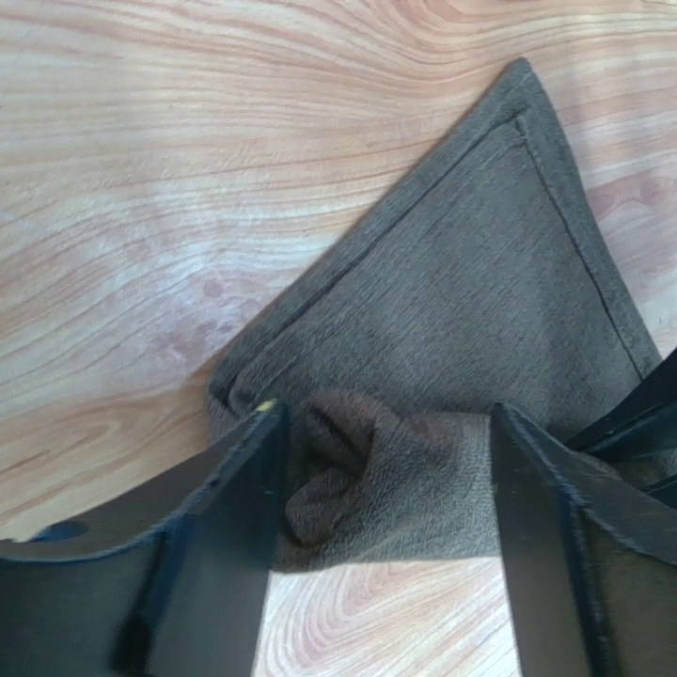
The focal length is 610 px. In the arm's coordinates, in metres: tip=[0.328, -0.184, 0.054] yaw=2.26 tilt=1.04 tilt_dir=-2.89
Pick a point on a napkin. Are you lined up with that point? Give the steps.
Napkin: pixel (459, 268)
Spot straight below the gripper: (313, 409)
Error right in the picture ~ 0.063 m
Error up in the picture ~ 0.048 m
Picture right, in the arm's axes = (cos(yaw), sin(yaw)) = (cos(2.26), sin(2.26)) = (-0.636, 0.772)
Picture up, in the arm's axes = (-sin(yaw), cos(yaw)) = (-0.772, -0.636)
Move = error right * picture right + error up * picture up = 0.063 * (-0.636, 0.772) + 0.048 * (-0.772, -0.636) = (-0.077, 0.018) m
Goal = tip + move = (0.328, -0.184) + (-0.077, 0.018) = (0.251, -0.166) m
Length of the move = sqrt((-0.077)**2 + 0.018**2) = 0.079 m
Lined up (within 0.02 m)? 0.079 >= 0.02, so no
